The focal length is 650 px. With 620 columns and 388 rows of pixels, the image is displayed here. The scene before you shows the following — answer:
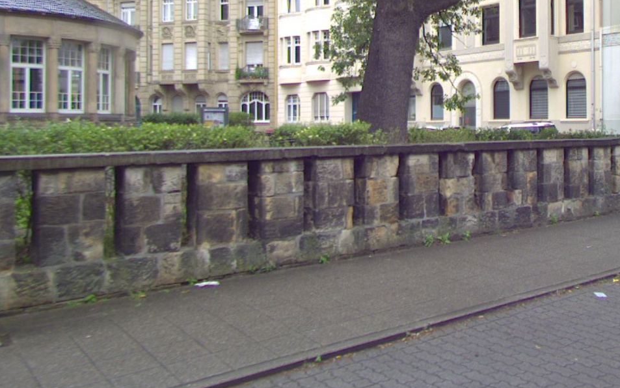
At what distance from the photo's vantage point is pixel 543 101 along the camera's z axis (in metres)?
28.8

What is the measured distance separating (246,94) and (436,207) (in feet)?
148

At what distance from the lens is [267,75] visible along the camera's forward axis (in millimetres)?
49628

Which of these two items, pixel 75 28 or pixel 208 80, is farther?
pixel 208 80

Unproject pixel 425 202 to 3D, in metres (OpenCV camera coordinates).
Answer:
(1.29, 0.10, 7.16)

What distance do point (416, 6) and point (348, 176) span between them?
695cm

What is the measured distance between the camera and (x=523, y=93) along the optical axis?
96.7ft

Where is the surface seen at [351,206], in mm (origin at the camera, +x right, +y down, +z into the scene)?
(436, 125, 6635)

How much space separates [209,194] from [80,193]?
3.37 feet

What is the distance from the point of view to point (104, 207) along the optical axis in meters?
5.34

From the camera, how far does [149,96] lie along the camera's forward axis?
5462cm

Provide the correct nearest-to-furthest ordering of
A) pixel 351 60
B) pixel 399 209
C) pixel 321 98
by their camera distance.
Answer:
1. pixel 399 209
2. pixel 351 60
3. pixel 321 98

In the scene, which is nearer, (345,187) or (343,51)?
(345,187)

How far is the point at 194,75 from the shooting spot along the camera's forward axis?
51.1 metres

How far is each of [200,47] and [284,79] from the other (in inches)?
312

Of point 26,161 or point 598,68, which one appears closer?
point 26,161

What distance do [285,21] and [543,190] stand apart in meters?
40.6

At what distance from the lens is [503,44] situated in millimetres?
30239

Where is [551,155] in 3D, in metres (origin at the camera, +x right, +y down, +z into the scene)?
(3.24, -0.47, 8.34)

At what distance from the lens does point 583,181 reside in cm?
875

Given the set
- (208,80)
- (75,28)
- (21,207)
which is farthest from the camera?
(208,80)

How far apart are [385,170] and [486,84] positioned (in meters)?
26.4

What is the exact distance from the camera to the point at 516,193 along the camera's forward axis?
8050 millimetres
